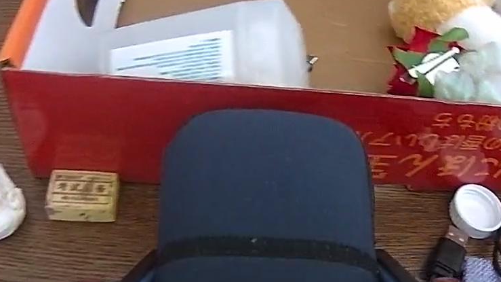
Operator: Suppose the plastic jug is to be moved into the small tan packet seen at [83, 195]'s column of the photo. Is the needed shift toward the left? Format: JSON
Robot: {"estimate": "yes"}
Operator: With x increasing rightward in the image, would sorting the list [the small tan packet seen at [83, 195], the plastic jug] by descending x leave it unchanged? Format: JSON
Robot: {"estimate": "no"}
